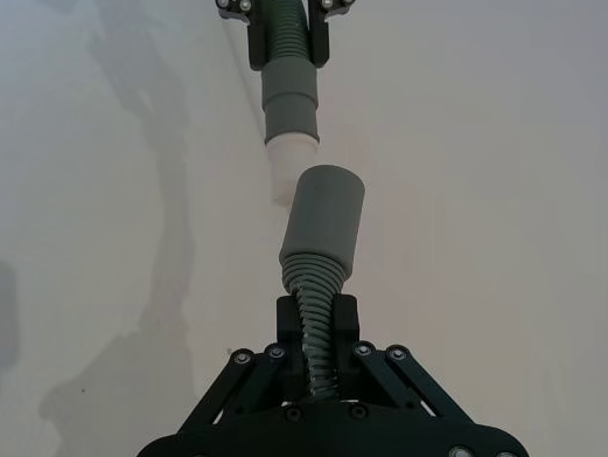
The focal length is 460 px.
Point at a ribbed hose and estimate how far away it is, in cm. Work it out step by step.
Pixel: (285, 15)
Endpoints: (265, 20), (303, 8)
Apparent size = √((303 - 265)² + (20 - 8)²) = 40 px
Actual size ≈ 1.9 cm
Distance from the camera = focal length × actual size / apparent size = 460 × 1.9 / 40 = 21.9 cm
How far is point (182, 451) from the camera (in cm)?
10.6
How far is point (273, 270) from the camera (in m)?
0.360
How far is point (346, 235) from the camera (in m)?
0.166
